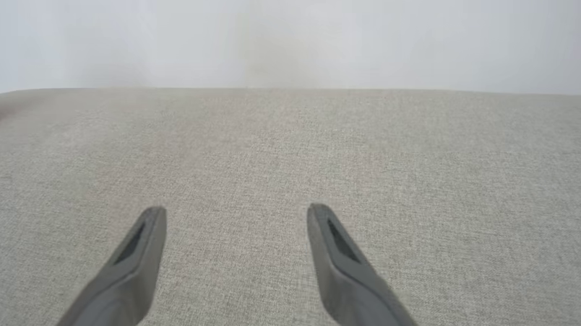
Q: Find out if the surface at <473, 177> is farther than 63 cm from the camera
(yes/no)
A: No.
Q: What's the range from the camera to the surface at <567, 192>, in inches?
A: About 10.0 in.
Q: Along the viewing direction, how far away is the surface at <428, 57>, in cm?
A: About 59.5 cm.
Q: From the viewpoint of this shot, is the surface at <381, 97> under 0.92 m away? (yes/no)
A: Yes.
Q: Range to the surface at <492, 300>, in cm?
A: About 18.8 cm.
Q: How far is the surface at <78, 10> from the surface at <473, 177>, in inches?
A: About 28.6 in.
